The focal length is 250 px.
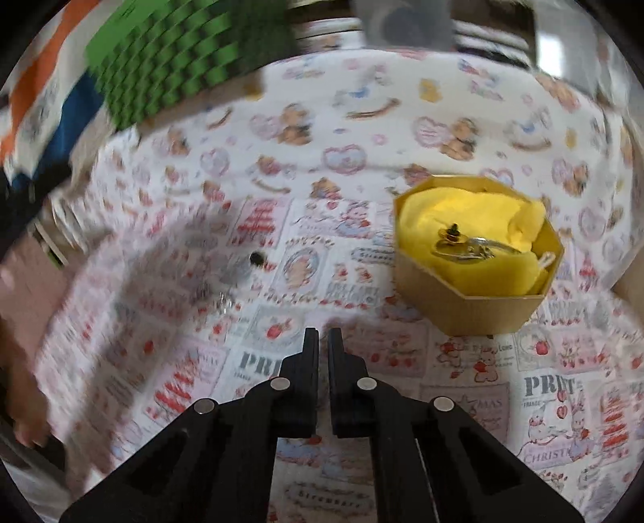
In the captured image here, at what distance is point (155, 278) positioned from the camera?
0.206m

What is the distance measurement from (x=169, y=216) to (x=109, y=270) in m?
0.115

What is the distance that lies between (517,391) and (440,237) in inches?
4.49

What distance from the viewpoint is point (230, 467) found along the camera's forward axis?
42mm

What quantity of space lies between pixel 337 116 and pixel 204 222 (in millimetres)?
174

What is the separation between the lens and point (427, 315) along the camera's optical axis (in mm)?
142

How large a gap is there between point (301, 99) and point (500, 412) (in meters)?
0.241

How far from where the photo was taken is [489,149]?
0.143 metres

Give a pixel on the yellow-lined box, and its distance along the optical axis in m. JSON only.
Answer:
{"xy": [475, 301], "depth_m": 0.103}

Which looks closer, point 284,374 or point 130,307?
point 284,374

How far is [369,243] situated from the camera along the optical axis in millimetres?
191

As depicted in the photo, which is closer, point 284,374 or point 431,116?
point 284,374

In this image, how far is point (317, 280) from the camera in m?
0.176

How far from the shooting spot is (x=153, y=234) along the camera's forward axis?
10.43 inches

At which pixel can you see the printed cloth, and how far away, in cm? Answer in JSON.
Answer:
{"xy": [442, 355], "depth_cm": 12.5}

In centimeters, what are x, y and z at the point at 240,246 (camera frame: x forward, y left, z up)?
(21.5, 7.4, 2.2)

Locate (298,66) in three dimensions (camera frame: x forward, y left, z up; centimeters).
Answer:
(13.1, 1.7, 14.6)

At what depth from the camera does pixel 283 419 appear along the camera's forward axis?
6.7 cm

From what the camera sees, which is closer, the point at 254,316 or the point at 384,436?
the point at 384,436
